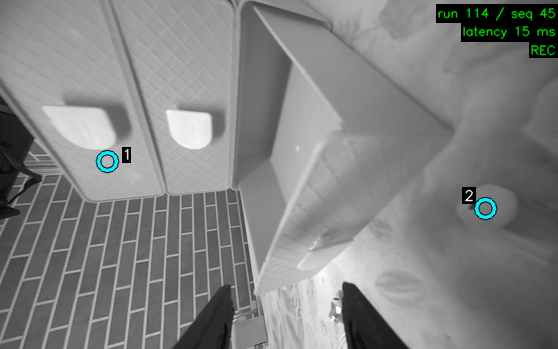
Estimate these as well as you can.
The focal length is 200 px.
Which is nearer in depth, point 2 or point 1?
Point 2
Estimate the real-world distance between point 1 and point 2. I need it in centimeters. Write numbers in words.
Twenty-seven centimetres
